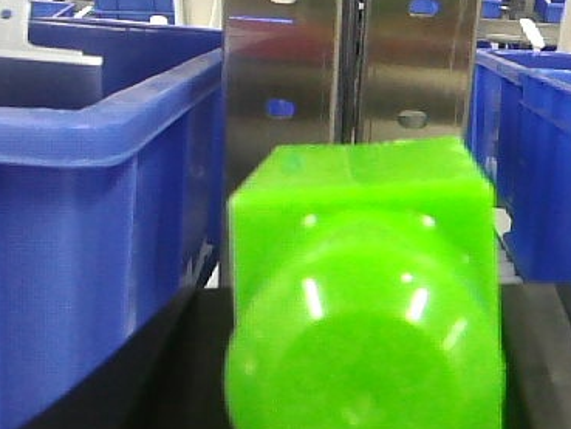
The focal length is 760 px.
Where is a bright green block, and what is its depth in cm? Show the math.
Pixel: (365, 364)
Opposite edges: (237, 330), (499, 330)
Size in the image = 499 - 237 = 262 px
Actual size ≈ 2.8 cm
Distance from the camera = focal length * actual size / size in the image = 760 * 2.8 / 262 = 8.1 cm
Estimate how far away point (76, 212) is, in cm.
25.1
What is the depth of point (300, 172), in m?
0.10
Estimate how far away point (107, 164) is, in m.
0.24
